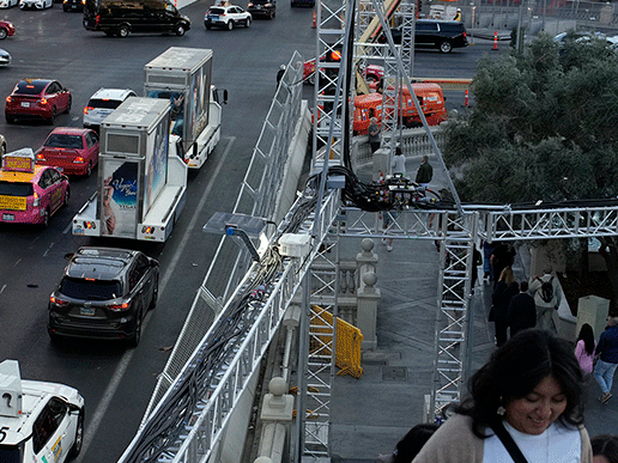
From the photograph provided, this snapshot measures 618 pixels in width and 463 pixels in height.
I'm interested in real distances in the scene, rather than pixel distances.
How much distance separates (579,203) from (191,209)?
517 inches

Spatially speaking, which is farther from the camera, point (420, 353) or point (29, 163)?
point (29, 163)

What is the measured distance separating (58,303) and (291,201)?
9.75 metres

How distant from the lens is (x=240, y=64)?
53.5 m

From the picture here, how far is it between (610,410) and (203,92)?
1844 centimetres

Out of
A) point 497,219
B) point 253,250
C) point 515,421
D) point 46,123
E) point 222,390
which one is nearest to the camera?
point 515,421

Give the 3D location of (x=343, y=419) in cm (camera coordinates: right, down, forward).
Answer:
(54, 302, 1970)

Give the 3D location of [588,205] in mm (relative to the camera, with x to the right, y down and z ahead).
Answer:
(4364, -400, 19762)

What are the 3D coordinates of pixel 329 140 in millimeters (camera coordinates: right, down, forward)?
(325, -1461, 20023)

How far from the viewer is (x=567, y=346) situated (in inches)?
164

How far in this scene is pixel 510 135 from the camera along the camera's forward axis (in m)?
25.3

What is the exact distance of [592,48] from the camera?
25.2 metres

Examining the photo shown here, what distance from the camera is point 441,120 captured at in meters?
41.2

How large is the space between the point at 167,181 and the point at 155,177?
4.67ft

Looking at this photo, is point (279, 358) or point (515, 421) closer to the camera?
point (515, 421)

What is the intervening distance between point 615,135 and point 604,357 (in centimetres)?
544

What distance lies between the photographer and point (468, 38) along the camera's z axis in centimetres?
6530

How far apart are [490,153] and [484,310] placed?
351cm

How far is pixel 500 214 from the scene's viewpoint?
19.5m

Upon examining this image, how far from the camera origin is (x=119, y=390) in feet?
65.1

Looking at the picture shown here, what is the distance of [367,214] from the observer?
23.6 meters

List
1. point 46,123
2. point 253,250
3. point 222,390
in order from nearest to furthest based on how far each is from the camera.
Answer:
1. point 222,390
2. point 253,250
3. point 46,123
